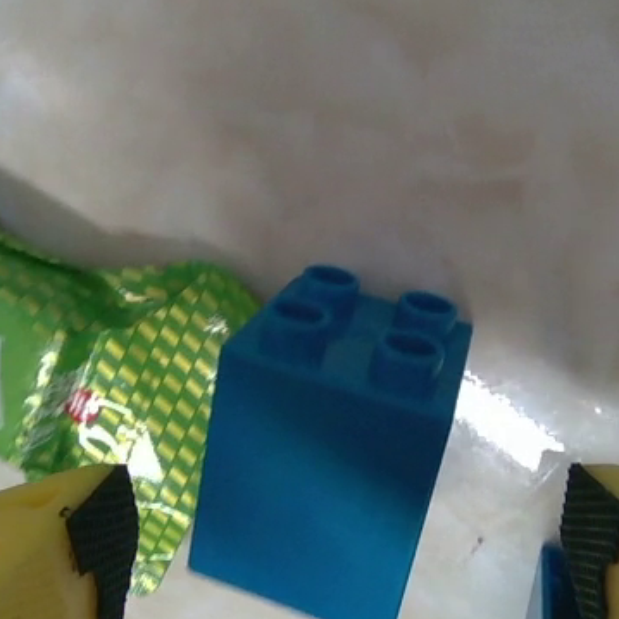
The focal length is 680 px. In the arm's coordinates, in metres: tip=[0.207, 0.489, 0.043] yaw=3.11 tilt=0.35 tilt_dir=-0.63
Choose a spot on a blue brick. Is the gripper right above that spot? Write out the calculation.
Blue brick: at (340, 380)
Going straight down, the gripper lands at: (351, 498)
Offset right in the picture ≈ -0.001 m
Offset up in the picture ≈ 0.019 m
Picture right, in the arm's axes = (cos(yaw), sin(yaw)) = (cos(3.11), sin(3.11)) = (-1.000, 0.032)
Picture up, in the arm's axes = (-sin(yaw), cos(yaw)) = (-0.032, -1.000)
Move = offset right × picture right + offset up × picture up = -0.001 × (-1.000, 0.032) + 0.019 × (-0.032, -1.000) = (0.000, -0.019) m
New position = tip + move = (0.207, 0.489) + (0.000, -0.019) = (0.207, 0.470) m
Length of the move = √(0.000² + (-0.019)²) = 0.019 m
Lined up (within 0.02 m)? 0.019 < 0.02, so yes
